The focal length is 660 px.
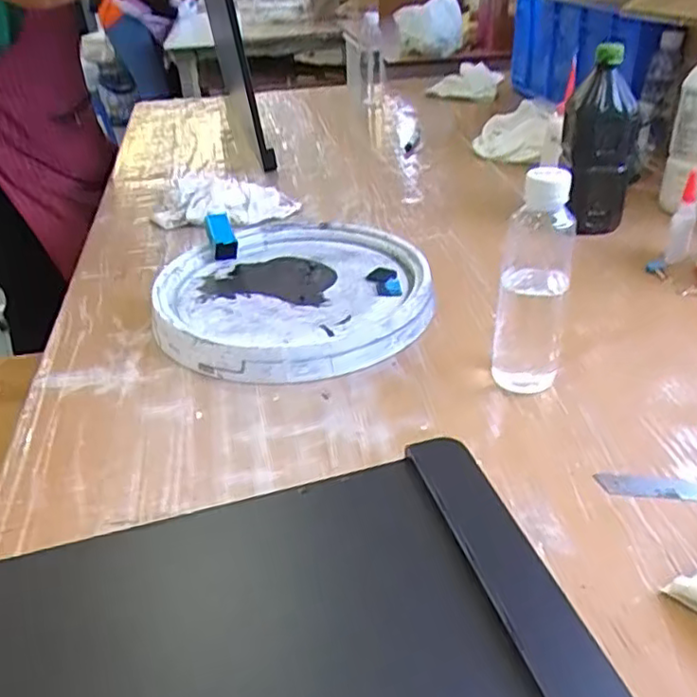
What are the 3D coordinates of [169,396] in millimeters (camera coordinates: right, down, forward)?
(-164, 44, 602)

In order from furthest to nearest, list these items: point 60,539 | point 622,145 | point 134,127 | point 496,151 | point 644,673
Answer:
point 134,127 → point 496,151 → point 622,145 → point 60,539 → point 644,673

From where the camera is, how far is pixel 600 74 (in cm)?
77.2

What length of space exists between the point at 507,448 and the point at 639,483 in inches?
3.87

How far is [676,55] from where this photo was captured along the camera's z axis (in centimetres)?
106.2

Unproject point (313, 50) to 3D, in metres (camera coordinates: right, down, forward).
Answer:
(-0.133, -1.149, 2.534)

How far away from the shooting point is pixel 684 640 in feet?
1.235

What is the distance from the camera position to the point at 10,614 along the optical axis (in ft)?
1.405

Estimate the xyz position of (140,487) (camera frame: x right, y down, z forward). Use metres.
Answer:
(-0.159, 0.106, 0.502)

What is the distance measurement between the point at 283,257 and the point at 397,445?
1.151 ft

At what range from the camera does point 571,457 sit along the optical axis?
19.87 inches

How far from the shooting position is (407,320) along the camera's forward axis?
63.6 centimetres

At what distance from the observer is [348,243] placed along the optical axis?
0.811 metres

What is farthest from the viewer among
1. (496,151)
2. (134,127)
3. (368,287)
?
(134,127)

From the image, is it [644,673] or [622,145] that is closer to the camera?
[644,673]

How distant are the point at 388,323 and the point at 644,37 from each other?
2.538ft

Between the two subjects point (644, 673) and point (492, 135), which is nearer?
point (644, 673)

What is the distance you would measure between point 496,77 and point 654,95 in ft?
2.075

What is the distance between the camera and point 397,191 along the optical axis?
1.007 m

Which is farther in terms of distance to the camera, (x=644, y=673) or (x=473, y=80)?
(x=473, y=80)

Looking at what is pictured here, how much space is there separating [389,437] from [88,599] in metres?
0.246

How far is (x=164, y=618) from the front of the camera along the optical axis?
0.442m
